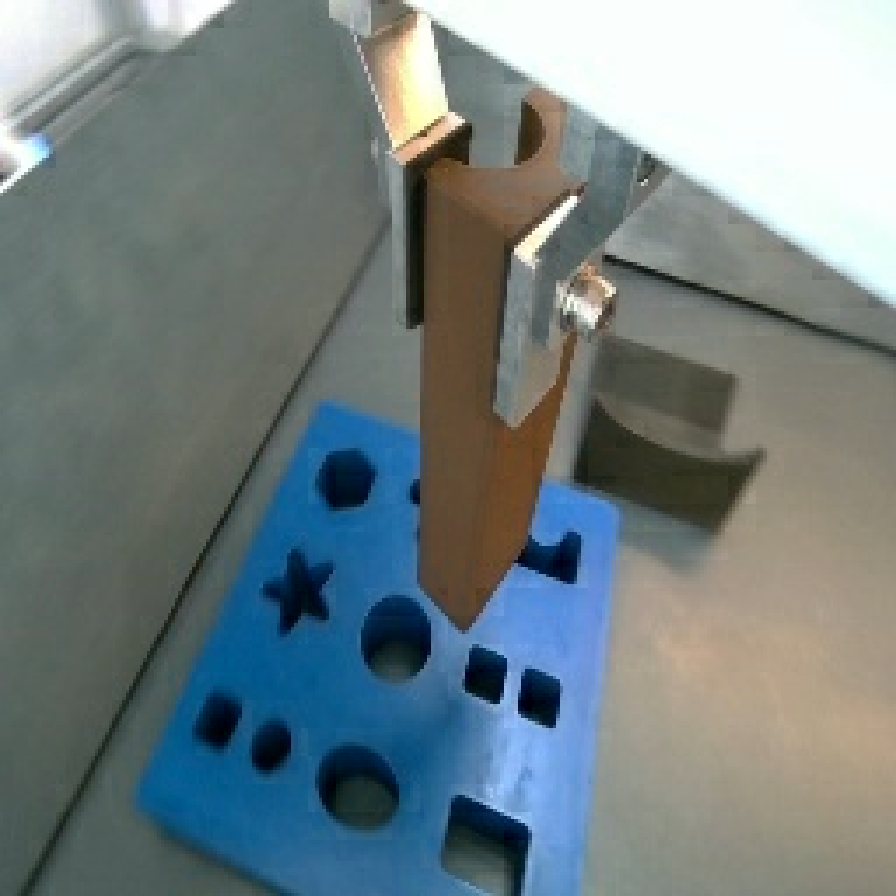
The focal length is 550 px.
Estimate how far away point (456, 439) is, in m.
0.169
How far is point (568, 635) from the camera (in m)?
0.334
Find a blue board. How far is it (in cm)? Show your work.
Location: (323, 670)
Endpoints: (222, 618), (592, 748)
Apparent span = sqrt((592 - 222)^2 + (748 - 618)^2) = 392 px
True span ≈ 22.3 cm
Distance from the camera = focal length * true span / apparent span = 550 * 22.3 / 392 = 31.3 cm
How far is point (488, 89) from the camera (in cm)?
57.2
